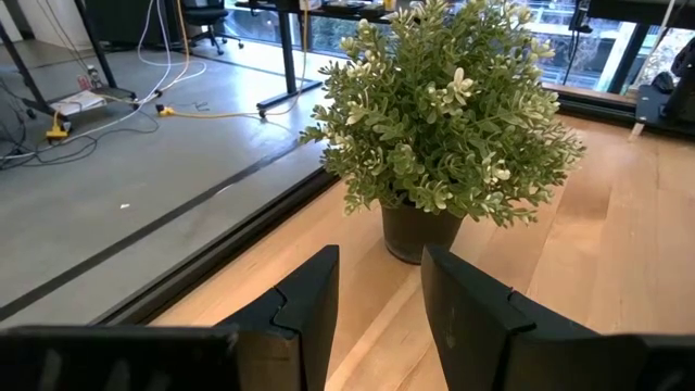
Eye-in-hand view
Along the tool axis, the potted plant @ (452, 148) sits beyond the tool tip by 12.7 cm.
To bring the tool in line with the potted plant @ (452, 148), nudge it right.
